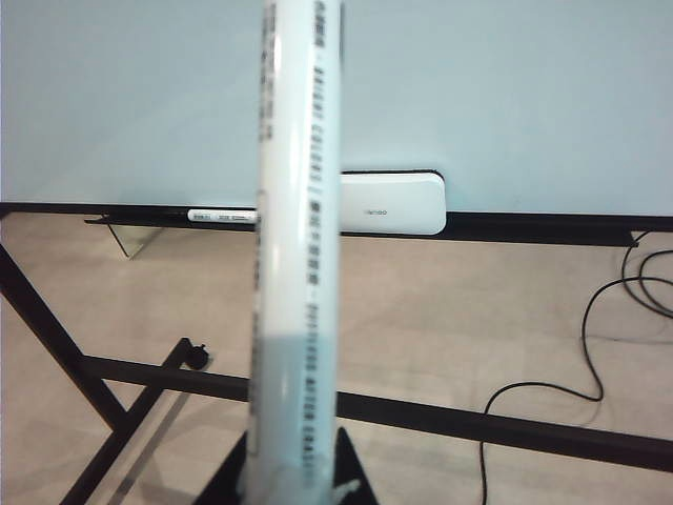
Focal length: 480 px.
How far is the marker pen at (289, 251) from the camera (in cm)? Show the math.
True size: about 1.4 cm
Edge pixels: (257, 251), (338, 253)
Apparent size = sqrt((338 - 257)^2 + (253 - 251)^2) = 81 px
Distance from the camera = focal length * true size / apparent size = 480 * 1.4 / 81 = 8.3 cm
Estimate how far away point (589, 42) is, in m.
0.341
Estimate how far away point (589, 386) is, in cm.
103.0
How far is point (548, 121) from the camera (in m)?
0.384
